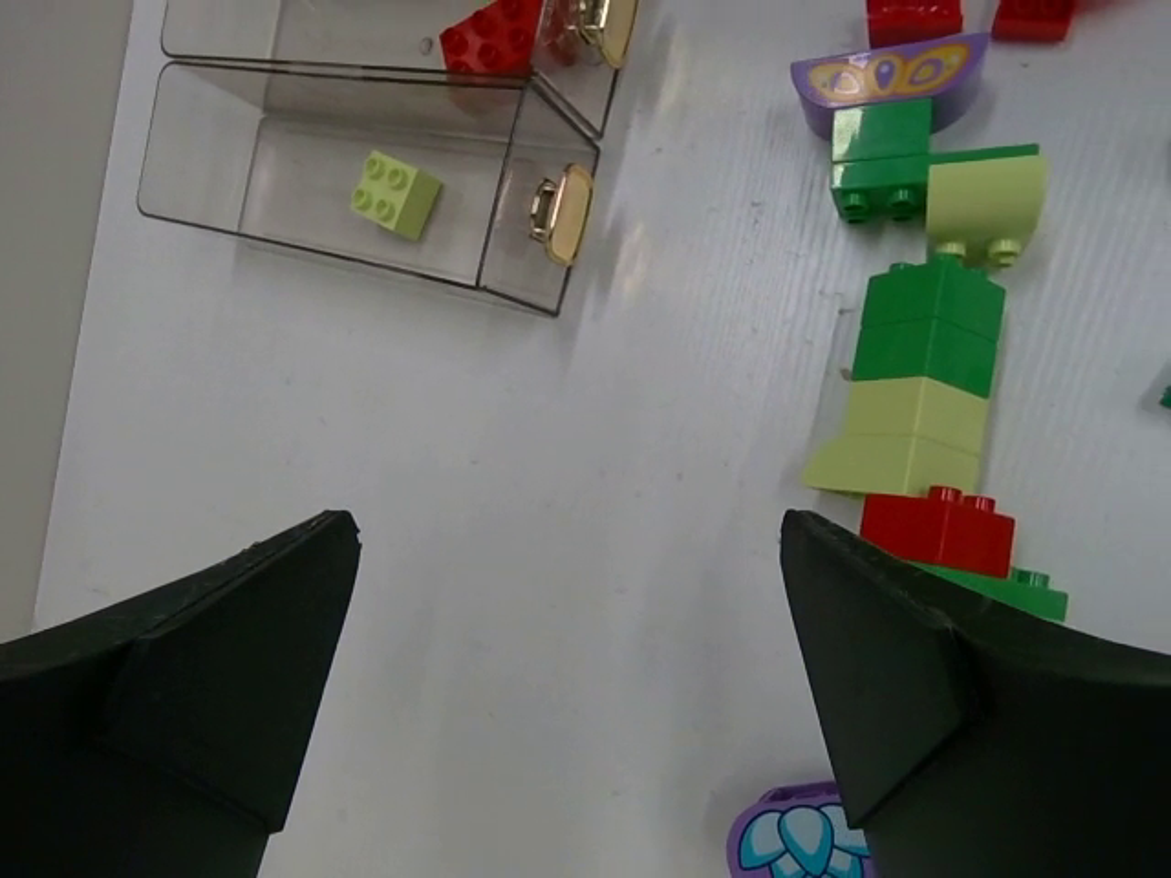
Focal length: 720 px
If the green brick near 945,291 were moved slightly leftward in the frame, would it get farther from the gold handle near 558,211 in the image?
No.
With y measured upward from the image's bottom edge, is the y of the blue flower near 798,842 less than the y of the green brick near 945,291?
Yes.
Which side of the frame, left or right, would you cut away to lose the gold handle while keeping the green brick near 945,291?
Left.
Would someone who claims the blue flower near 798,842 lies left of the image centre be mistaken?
Yes.
